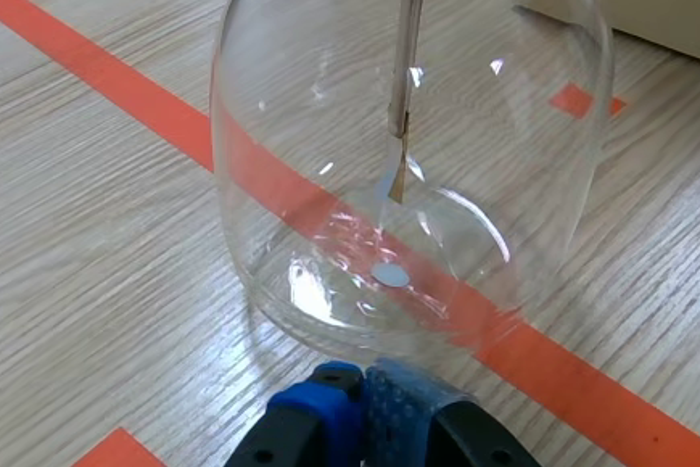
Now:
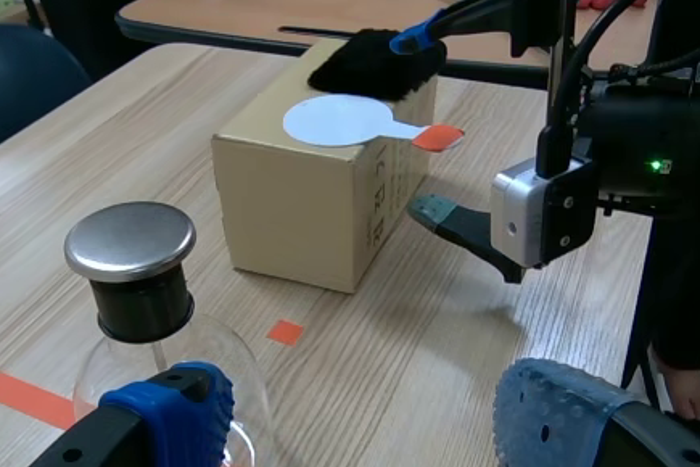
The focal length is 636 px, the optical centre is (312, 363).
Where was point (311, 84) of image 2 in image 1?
out of view
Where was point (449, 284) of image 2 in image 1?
out of view
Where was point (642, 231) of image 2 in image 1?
out of view
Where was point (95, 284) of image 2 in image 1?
out of view
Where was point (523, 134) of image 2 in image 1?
out of view
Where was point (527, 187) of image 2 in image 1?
out of view
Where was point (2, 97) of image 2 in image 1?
out of view
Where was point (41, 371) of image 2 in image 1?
[191, 79]
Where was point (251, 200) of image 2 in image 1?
out of view
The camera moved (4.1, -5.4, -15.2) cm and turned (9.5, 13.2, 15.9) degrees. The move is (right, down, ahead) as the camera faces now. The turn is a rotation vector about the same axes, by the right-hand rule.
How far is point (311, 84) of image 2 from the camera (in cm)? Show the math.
Same point in image 1: out of view, so can't triangulate
Depth by eye ≈ 43.5 cm
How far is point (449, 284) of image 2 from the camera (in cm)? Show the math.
Same point in image 1: out of view, so can't triangulate
Depth by eye ≈ 44.7 cm
